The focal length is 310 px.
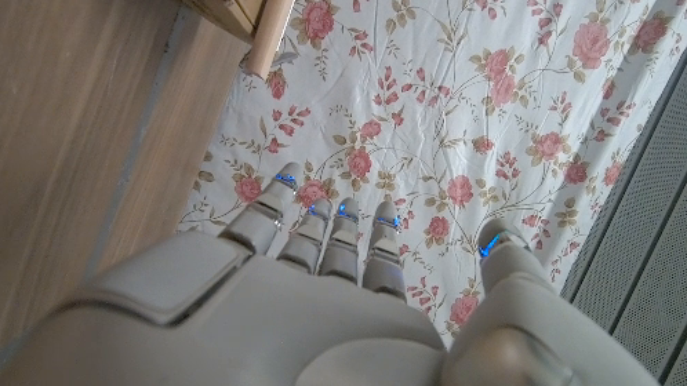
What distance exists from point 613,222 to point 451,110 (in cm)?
115.0

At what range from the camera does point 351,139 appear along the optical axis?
608 mm

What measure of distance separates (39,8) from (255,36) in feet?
0.398

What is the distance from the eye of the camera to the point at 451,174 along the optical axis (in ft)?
2.141

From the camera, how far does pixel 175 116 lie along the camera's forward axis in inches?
13.99

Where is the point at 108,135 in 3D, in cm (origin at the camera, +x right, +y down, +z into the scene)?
(-17.6, -3.9, 24.1)

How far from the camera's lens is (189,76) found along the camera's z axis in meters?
0.349

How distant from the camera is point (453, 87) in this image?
2.038ft

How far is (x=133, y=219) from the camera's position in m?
0.347

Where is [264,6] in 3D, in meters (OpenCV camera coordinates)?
(-0.061, -0.133, 0.248)

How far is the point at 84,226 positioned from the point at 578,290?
170.1 cm

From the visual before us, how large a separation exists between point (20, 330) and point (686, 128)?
6.212 feet

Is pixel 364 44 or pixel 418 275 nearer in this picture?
pixel 364 44

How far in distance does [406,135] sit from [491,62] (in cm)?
22.1

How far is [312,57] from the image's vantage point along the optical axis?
573 millimetres

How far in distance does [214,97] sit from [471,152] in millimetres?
499

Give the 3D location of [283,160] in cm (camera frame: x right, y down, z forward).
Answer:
(-11.3, -5.6, 59.3)

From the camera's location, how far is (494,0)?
0.604 meters

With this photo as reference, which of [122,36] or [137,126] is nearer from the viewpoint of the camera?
[122,36]

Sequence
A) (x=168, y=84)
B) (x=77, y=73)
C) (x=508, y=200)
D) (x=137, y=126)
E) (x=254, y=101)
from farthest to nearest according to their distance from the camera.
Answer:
1. (x=508, y=200)
2. (x=254, y=101)
3. (x=168, y=84)
4. (x=137, y=126)
5. (x=77, y=73)

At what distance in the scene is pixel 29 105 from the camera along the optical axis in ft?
0.539

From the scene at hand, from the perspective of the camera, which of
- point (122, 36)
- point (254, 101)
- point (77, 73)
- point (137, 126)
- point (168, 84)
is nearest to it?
point (77, 73)
